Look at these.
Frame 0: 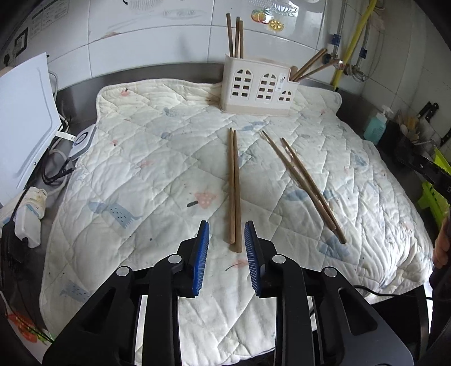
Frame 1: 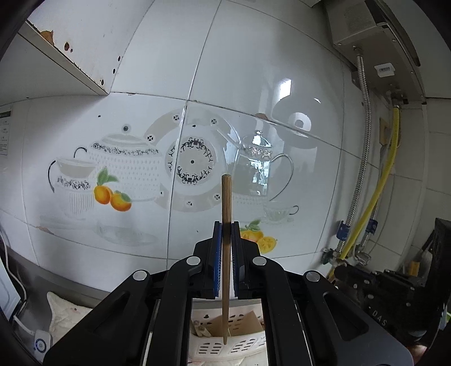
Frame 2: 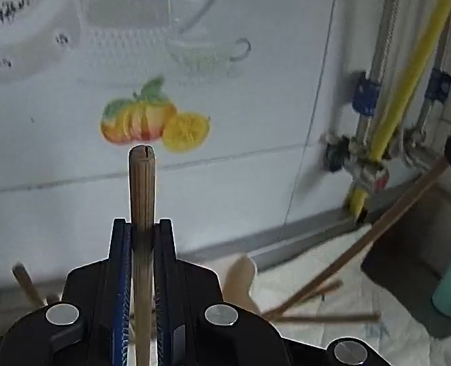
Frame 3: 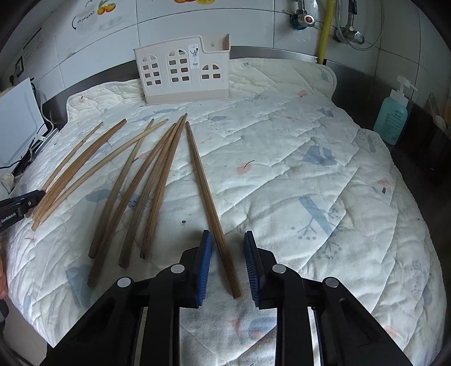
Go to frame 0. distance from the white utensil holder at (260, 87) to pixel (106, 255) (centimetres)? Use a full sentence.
The 3D distance between the white utensil holder at (260, 87) and pixel (106, 255) comes to 43 centimeters.
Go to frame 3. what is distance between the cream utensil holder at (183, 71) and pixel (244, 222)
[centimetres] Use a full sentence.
Measured in 3D, the distance from the cream utensil holder at (183, 71) to pixel (244, 222) is 31 centimeters.
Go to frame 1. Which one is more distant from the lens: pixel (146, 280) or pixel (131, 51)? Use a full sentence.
From the camera's viewpoint, the farther of pixel (146, 280) and pixel (131, 51) is pixel (131, 51).
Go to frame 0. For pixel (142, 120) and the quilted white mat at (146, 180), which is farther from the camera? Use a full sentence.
Seen from the camera, of pixel (142, 120) and the quilted white mat at (146, 180) the further one is pixel (142, 120).
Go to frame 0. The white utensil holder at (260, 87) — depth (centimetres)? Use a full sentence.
The distance from the camera to the white utensil holder at (260, 87) is 36 centimeters.
